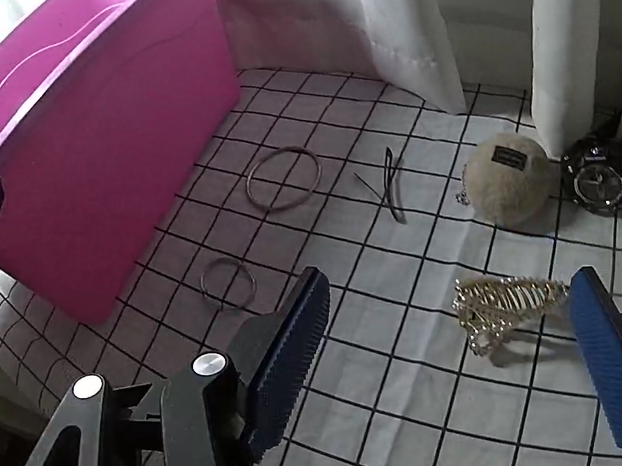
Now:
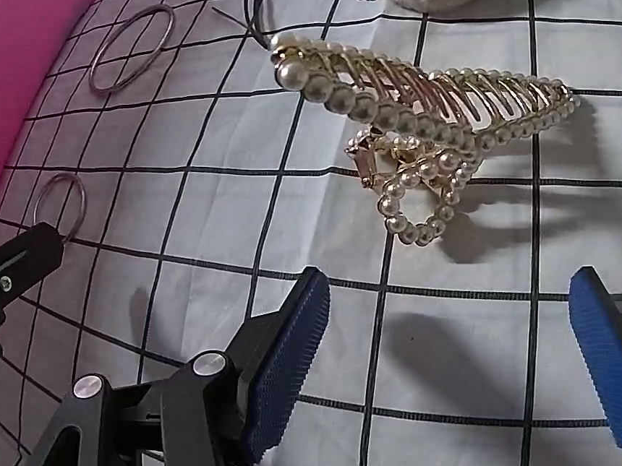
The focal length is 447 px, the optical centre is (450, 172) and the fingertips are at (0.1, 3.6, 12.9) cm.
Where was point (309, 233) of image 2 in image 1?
[425, 342]
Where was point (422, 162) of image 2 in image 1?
[493, 324]
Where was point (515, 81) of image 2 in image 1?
[539, 283]
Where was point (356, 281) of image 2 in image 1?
[446, 368]
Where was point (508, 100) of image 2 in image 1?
[534, 293]
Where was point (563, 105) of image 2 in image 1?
[560, 296]
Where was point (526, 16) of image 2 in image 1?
[553, 236]
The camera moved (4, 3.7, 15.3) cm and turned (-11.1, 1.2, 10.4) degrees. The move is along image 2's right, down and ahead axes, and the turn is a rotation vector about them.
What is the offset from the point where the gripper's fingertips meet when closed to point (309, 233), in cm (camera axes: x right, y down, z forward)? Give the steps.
Match in image 1: (425, 342)
Lens distortion: small
Without the rotation = (425, 342) rotated by (11.1, -1.2, -10.4) degrees = (439, 252)
Shift in x = 439 - 309 = 130 px
Pixels from centre = 439 - 450 = -11 px
Depth = (focal length * move right - pixels from centre * move ahead) / shift = (447 * 4 - (-11) * 15.3) / 130 = (1788 - (-168.3)) / 130 = 1956.3 / 130 = 15.0 cm
Right of the camera ≈ -5.0 cm
Down from the camera ≈ 2.1 cm
From the fingertips = (right, down, depth) - fingertips = (-5.0, 2.1, 15.0) - (0.1, 3.6, 12.9) = (-5.1, -1.5, 2.1) cm
Between the fingers? no
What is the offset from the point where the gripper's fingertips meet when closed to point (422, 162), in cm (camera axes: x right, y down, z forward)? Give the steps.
Match in image 1: (493, 324)
Lens distortion: small
Without the rotation = (493, 324) rotated by (11.1, -1.2, -10.4) degrees = (500, 224)
Shift in x = 500 - 422 = 78 px
Pixels from centre = 500 - 450 = 50 px
Depth = (focal length * move right - pixels from centre * move ahead) / shift = (447 * 4 - 50 * 15.3) / 78 = (1788 - 765) / 78 = 1023 / 78 = 13.1 cm
Right of the camera = (x - centre x) * depth / focal length = (422 - 450) * 13.1 / 447 = -0.8 cm
Down from the camera = (y - centre y) * depth / focal length = (162 - 172) * 13.1 / 447 = -0.3 cm
From the fingertips = (right, down, depth) - fingertips = (-0.8, -0.3, 13.1) - (0.1, 3.6, 12.9) = (-0.9, -3.9, 0.2) cm
Between the fingers? no
